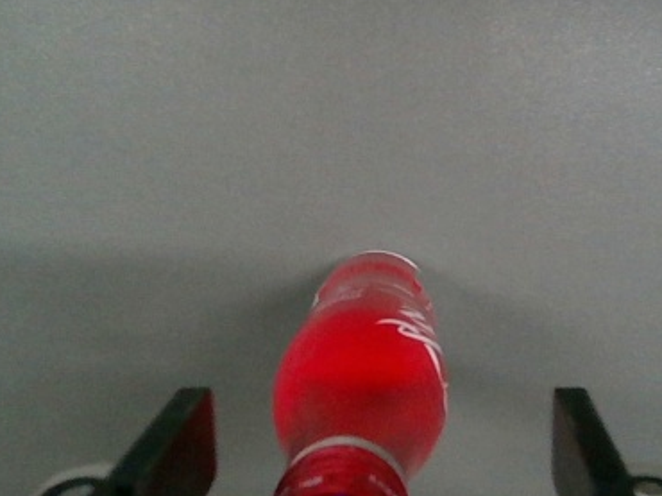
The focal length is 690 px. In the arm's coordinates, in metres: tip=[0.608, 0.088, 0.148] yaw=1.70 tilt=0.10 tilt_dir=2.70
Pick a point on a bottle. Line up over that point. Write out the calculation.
Bottle: at (360, 382)
Where the gripper would land: (376, 376)
Offset right in the image ≈ -0.004 m
Offset up in the image ≈ -0.001 m
Image right, in the arm's axes = (cos(yaw), sin(yaw)) = (cos(1.70), sin(1.70)) = (-0.129, 0.992)
Image up, in the arm's axes = (-sin(yaw), cos(yaw)) = (-0.992, -0.129)
Move = offset right × image right + offset up × image up = -0.004 × (-0.129, 0.992) + (-0.001) × (-0.992, -0.129) = (0.002, -0.004) m
Goal = tip + move = (0.608, 0.088) + (0.002, -0.004) = (0.610, 0.084) m
Distance to move = √(0.002² + (-0.004)²) = 0.004 m
Lined up before moving (within 0.02 m)? 0.004 < 0.02, so yes
